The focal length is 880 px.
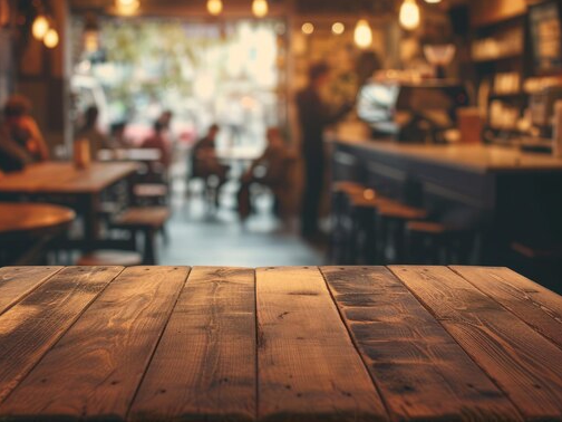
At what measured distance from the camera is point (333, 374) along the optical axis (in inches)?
62.5

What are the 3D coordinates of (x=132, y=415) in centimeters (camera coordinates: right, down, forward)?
(-23, 32, 138)

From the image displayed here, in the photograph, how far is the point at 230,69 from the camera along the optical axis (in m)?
19.4

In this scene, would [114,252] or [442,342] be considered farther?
[114,252]

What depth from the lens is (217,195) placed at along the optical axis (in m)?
12.1

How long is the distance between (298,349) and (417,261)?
410 cm

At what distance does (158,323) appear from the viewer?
195cm

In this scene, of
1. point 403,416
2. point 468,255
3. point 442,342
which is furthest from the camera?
point 468,255

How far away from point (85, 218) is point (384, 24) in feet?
21.9

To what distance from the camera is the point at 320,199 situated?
1049 centimetres

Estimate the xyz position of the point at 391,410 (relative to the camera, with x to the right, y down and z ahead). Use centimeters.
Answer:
(18, 32, 142)

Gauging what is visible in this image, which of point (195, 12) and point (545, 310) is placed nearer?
point (545, 310)

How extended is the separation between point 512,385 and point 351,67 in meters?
10.3

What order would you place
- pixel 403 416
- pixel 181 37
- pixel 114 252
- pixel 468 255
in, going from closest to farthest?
pixel 403 416 → pixel 468 255 → pixel 114 252 → pixel 181 37

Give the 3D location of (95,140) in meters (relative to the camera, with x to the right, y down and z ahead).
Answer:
(-2.31, -0.88, 10.93)

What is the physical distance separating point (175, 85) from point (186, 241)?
10743mm

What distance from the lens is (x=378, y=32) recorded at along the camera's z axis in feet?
38.2

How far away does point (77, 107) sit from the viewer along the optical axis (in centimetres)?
1232

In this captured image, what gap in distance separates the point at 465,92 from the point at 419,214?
1.76m

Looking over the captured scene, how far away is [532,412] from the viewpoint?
1.42 meters

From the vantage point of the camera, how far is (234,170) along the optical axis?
726 inches

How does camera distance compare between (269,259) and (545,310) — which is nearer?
(545,310)

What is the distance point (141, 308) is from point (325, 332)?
19.0 inches
